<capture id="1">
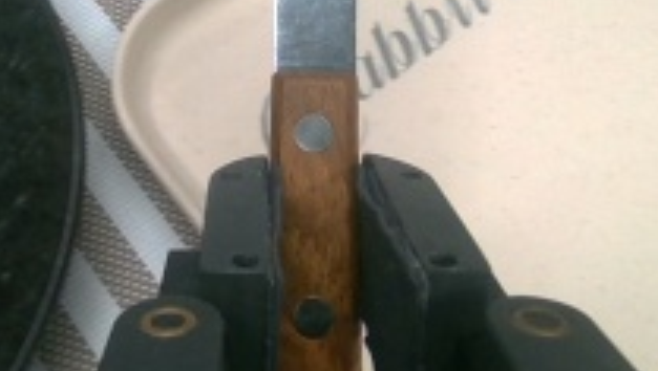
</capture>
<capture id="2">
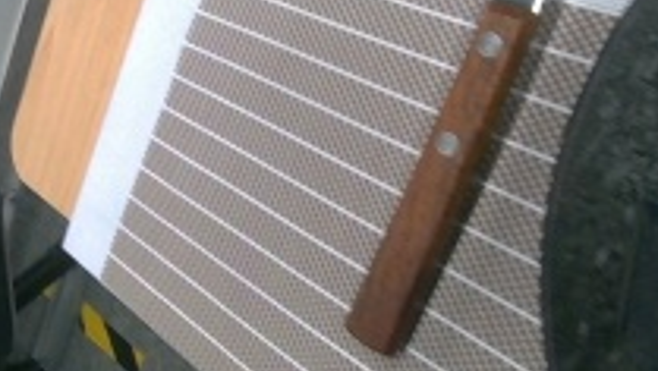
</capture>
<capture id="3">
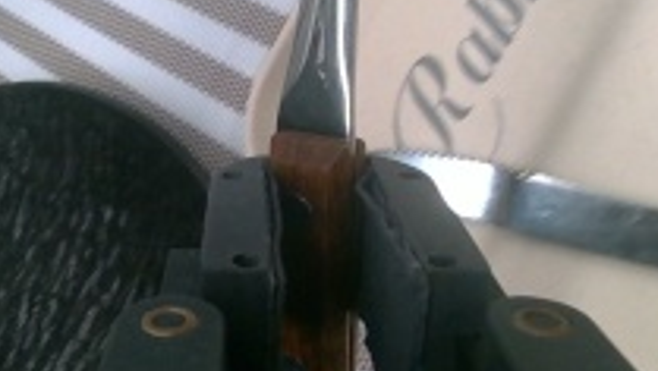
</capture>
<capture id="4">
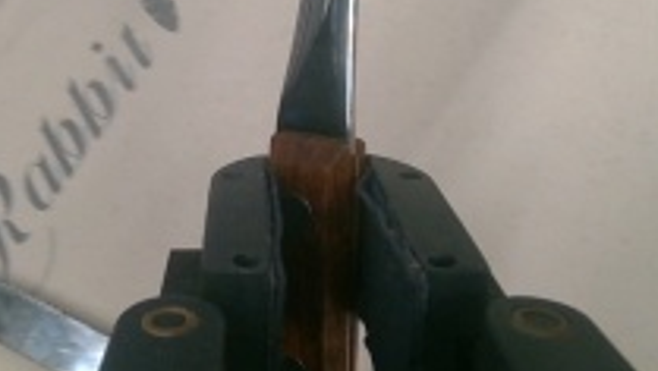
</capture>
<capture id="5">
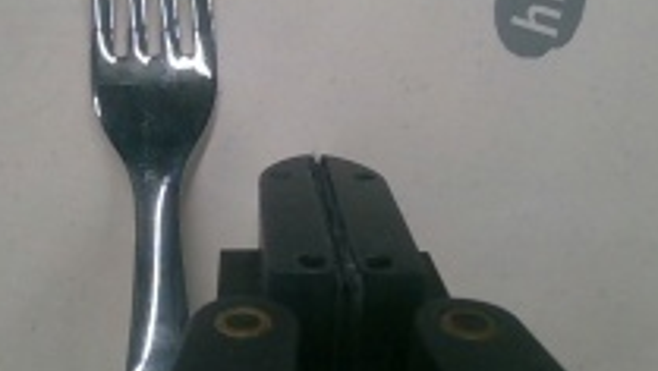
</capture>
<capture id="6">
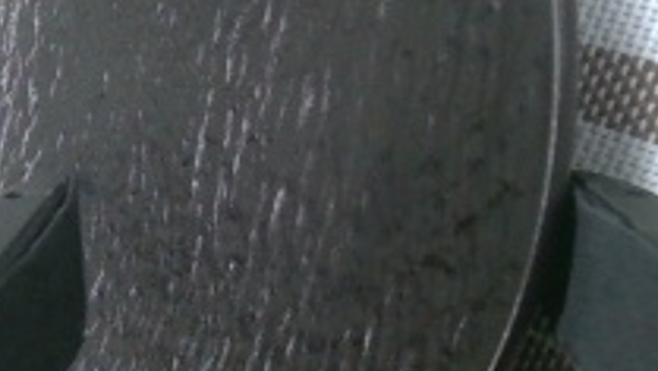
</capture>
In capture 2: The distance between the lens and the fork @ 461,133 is 181 mm.
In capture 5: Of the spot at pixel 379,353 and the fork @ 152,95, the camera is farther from the fork @ 152,95.
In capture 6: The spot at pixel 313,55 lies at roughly 139 mm from the camera.
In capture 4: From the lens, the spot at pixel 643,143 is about 177 mm away.
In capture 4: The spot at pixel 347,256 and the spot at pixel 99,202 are 108 mm apart.
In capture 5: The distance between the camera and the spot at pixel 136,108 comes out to 129 mm.
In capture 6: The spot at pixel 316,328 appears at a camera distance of 136 mm.
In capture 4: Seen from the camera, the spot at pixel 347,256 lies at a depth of 98 mm.
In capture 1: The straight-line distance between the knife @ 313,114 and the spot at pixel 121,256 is 96 mm.
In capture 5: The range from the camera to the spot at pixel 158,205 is 127 mm.
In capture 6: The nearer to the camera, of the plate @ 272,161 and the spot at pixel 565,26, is the spot at pixel 565,26.
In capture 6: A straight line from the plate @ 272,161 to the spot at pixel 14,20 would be 119 mm long.
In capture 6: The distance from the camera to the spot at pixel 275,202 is 148 mm.
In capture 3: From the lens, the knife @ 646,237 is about 173 mm away.
